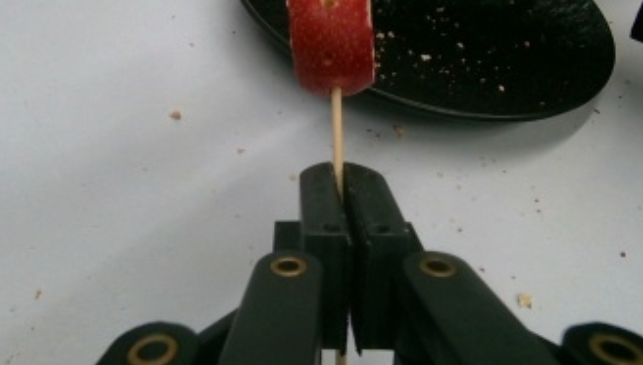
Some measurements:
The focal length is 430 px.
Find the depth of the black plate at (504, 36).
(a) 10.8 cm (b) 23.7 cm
b

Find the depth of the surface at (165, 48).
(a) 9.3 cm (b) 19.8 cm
b

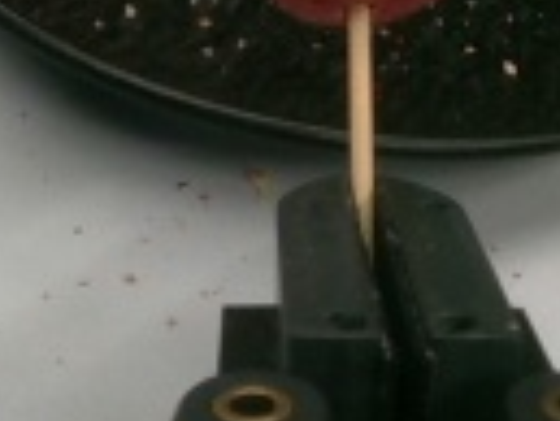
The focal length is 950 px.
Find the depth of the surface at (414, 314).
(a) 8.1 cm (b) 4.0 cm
a

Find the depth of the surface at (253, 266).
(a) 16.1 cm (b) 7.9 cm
a

